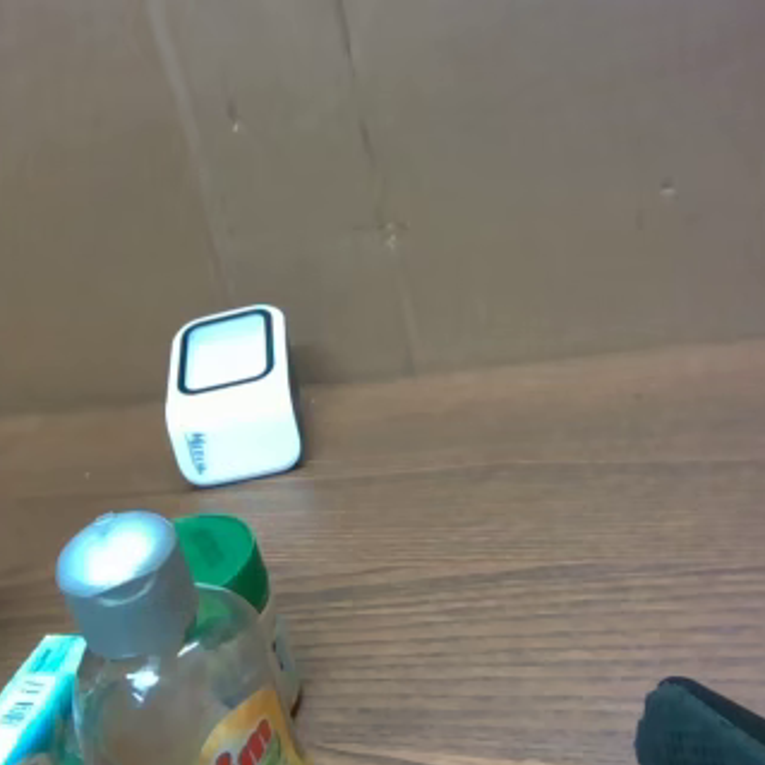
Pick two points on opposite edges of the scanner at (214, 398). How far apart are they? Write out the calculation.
Actual span ≈ 9.1 cm
Opposite edges: (165, 405), (294, 387)
Span in the image = √((294 - 165)² + (405 - 387)²) = 130 px
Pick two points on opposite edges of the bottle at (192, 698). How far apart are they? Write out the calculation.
Actual span ≈ 5.4 cm
Opposite edges: (77, 737), (275, 671)
Span in the image = √((275 - 77)² + (737 - 671)²) = 209 px
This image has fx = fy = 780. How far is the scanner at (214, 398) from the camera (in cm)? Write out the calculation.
Depth = focal length · actual span / span in the image = 780 · 9.1 / 130 = 54.6 cm
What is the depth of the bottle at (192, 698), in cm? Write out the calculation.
Depth = focal length · actual span / span in the image = 780 · 5.4 / 209 = 20.2 cm
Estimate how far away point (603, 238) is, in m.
0.537
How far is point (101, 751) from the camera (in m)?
0.196
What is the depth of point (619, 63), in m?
0.484
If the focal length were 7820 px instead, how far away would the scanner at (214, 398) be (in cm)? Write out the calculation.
Depth = focal length · actual span / span in the image = 7820 · 9.1 / 130 = 547.4 cm
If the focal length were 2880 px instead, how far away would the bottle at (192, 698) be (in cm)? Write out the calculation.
Depth = focal length · actual span / span in the image = 2880 · 5.4 / 209 = 74.4 cm
